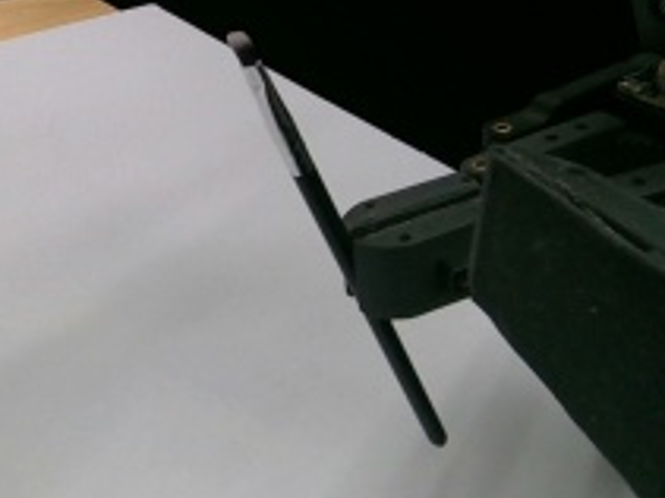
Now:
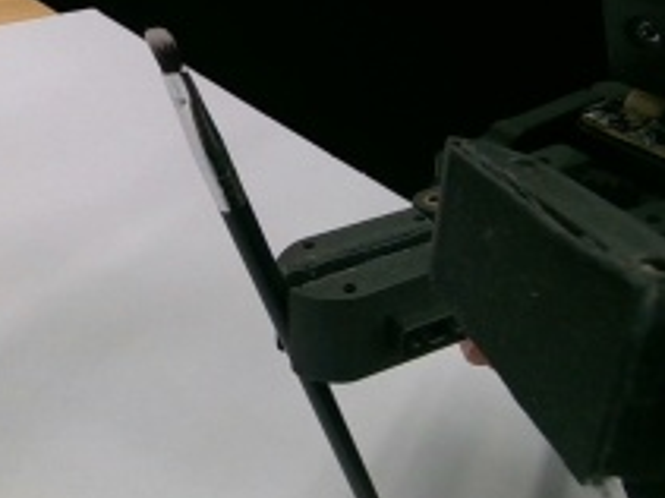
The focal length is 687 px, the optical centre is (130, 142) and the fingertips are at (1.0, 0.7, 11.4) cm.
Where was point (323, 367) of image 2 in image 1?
[385, 306]
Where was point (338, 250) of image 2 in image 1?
[396, 208]
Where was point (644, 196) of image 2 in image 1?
out of view
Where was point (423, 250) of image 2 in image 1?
[469, 205]
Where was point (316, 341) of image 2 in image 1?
[379, 285]
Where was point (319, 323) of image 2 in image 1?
[381, 268]
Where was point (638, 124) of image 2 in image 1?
out of view
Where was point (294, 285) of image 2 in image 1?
[357, 237]
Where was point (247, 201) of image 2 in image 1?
[314, 167]
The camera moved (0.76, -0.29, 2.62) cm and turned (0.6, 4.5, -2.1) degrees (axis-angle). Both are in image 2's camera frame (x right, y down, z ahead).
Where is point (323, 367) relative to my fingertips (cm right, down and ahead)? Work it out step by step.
Match in image 1: (385, 306)
Lens distortion: small
With the camera's turn undone = (385, 306) rotated by (-0.6, -4.5, 2.1) degrees = (320, 317)
Disparity in y = 317 - 367 = -50 px
Pixels from centre = 317 - 142 = 175 px
Depth = (focal length × move down - pixels from centre × move ahead) / disparity = (687 × (-0.29) - 175 × 2.62) / (-50) = (-199.23 - 458.5) / (-50) = -657.73 / (-50) = 13.2 cm
Right of the camera = (x - centre x) × depth / focal length = (323 - 130) × 13.2 / 687 = 3.7 cm
Down from the camera = (y - centre y) × depth / focal length = (367 - 142) × 13.2 / 687 = 4.3 cm
Offset = (right, down, depth) - fingertips = (3.7, 4.3, 13.2) - (1.0, 0.7, 11.4) = (2.7, 3.6, 1.8) cm
Between the fingers? no
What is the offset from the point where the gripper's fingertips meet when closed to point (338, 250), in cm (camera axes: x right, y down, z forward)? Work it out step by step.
Match in image 1: (396, 208)
Lens distortion: small
With the camera's turn undone = (396, 208) rotated by (-0.6, -4.5, 2.1) degrees = (333, 222)
Disparity in y = 222 - 250 = -28 px
Pixels from centre = 222 - 142 = 80 px
Depth = (focal length × move down - pixels from centre × move ahead) / disparity = (687 × (-0.29) - 80 × 2.62) / (-28) = (-199.23 - 209.6) / (-28) = -408.83 / (-28) = 14.6 cm
Right of the camera = (x - centre x) × depth / focal length = (338 - 130) × 14.6 / 687 = 4.4 cm
Down from the camera = (y - centre y) × depth / focal length = (250 - 142) × 14.6 / 687 = 2.3 cm
Offset = (right, down, depth) - fingertips = (4.4, 2.3, 14.6) - (1.0, 0.7, 11.4) = (3.4, 1.6, 3.2) cm
Between the fingers? no
